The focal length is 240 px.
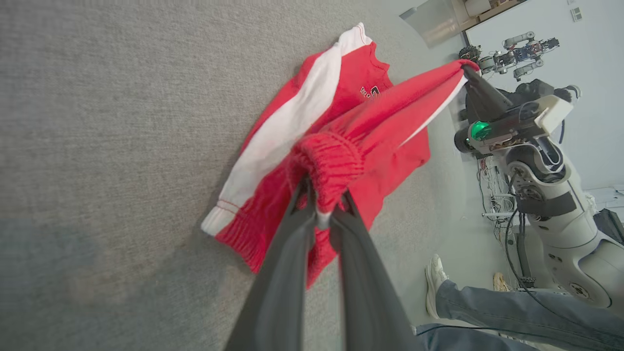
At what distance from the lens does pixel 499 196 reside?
8.650ft

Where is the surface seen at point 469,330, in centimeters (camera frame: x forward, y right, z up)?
(71.7, 49.6, -50.8)

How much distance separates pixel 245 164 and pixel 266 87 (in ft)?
0.205

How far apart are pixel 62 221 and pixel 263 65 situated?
143mm

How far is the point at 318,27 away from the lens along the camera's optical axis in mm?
233

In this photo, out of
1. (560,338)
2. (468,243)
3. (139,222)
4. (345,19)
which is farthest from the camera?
(468,243)

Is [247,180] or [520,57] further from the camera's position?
[520,57]

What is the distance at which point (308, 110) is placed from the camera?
0.181m

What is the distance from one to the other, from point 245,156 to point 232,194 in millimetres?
25

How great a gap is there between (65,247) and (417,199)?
13.97 inches

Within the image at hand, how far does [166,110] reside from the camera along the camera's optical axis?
4.82 inches

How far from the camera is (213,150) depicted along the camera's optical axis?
0.137m

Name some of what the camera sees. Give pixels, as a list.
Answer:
- elastic band [331, 166]

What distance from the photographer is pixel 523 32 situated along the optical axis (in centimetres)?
254.4

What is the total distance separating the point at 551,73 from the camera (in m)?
2.331

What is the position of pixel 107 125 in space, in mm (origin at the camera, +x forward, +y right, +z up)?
(104, -92, 20)

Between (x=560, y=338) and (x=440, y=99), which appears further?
(x=560, y=338)

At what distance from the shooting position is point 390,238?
27.1 cm
